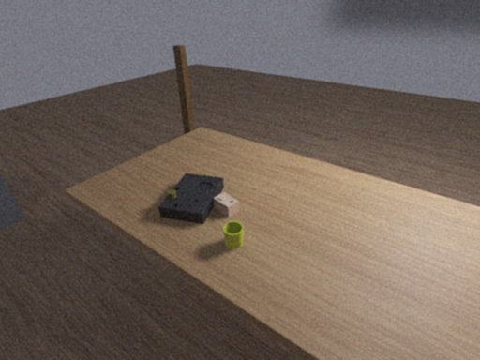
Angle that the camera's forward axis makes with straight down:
57°
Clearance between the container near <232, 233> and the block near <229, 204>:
7.8 centimetres
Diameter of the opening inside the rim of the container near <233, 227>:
4.5 centimetres
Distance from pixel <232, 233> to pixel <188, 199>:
18.3 centimetres
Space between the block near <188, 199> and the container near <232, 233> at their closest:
8.9 centimetres
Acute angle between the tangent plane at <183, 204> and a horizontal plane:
1°
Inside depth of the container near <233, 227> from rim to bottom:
5.0 centimetres
